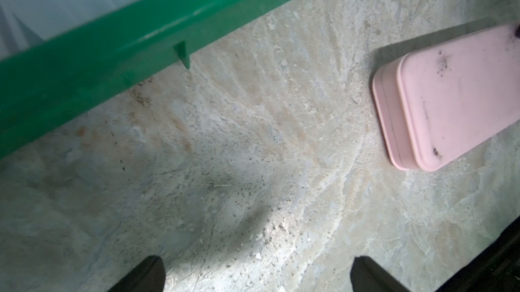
(1) Align with the pink pencil case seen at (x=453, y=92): left or right?
Solution: To bring the tool in line with the pink pencil case, nudge it right.
(2) How much more must the gripper move forward for its fingers to be level with the pink pencil case?
Solution: Projected onto the approach axis, the distance from the fingertips to the pink pencil case comes to 4.0 inches.
(3) What vertical correction in the tool frame aligns the tool tip with the pink pencil case?
Solution: For the arm to point straight at the pink pencil case, its up/down shift in the gripper's own frame is 2.2 inches up.
